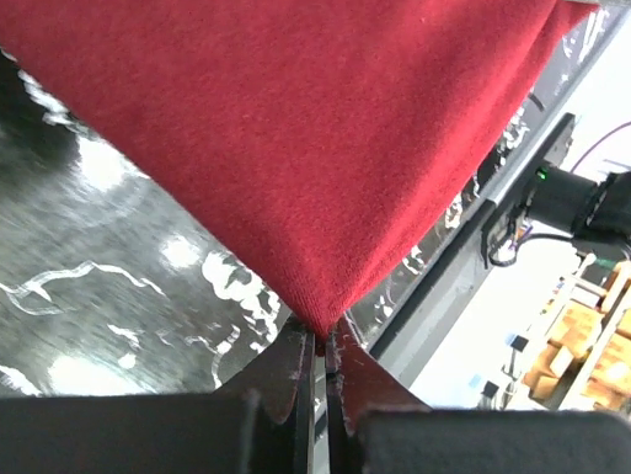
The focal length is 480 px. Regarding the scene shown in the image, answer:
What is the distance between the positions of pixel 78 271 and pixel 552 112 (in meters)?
0.511

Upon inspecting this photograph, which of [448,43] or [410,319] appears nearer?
[448,43]

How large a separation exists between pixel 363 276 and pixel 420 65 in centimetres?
7.2

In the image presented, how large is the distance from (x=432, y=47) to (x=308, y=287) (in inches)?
3.55

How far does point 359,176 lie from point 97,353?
135mm

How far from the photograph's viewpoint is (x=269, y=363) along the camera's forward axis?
94mm

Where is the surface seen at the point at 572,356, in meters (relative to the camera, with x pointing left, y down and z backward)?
(-1.902, 0.882, -3.445)

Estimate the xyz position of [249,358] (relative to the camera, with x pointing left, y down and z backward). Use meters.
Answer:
(0.039, 0.071, -0.279)

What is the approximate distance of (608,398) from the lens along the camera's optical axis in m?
3.248

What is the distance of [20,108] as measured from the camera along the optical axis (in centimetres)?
14.2

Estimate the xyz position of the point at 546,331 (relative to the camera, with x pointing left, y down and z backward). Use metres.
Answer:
(-1.669, 0.684, -3.379)

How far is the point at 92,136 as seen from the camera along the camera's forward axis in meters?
0.161

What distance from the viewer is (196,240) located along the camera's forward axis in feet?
0.699

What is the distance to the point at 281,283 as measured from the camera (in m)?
0.125

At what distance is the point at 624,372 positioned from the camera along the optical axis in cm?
329.2

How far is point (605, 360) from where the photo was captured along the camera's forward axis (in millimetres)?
3372

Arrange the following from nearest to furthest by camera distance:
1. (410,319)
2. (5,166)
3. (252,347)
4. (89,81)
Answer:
(89,81) → (5,166) → (252,347) → (410,319)

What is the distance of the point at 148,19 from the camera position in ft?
0.398

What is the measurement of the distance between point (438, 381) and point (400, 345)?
0.191 meters

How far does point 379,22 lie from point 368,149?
4.2cm

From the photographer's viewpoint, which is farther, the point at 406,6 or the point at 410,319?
the point at 410,319

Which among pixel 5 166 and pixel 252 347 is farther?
pixel 252 347

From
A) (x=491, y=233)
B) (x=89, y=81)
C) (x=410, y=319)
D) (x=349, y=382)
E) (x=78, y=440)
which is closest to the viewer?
(x=78, y=440)
